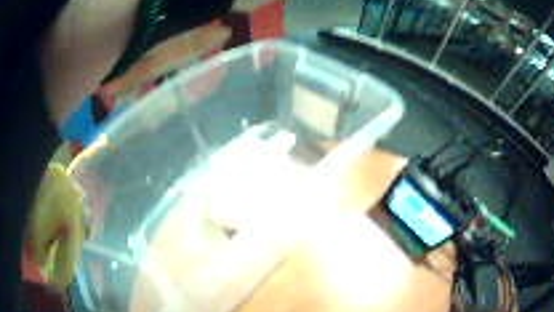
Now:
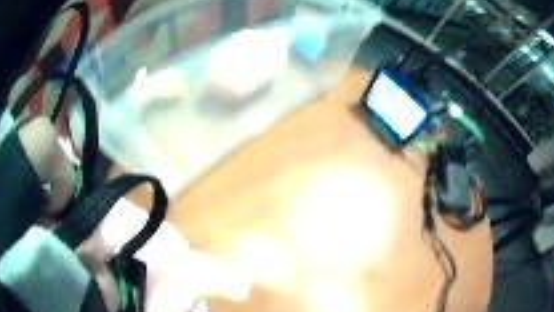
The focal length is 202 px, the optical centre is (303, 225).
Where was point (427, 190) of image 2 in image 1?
[453, 299]
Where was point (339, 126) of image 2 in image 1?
[361, 239]
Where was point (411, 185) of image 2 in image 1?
[437, 298]
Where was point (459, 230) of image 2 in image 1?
out of view
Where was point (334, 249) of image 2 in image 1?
out of view
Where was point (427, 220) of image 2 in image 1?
out of view
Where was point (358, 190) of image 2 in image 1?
out of view
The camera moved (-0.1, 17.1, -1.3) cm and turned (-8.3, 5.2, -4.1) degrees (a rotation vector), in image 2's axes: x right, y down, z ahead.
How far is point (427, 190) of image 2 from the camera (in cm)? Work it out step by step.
Match in image 1: (453, 299)
Lens distortion: too large to triangulate
Depth ≈ 33.9 cm
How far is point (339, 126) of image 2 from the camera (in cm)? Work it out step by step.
Match in image 1: (361, 239)
Lens distortion: too large to triangulate
Depth ≈ 36.2 cm
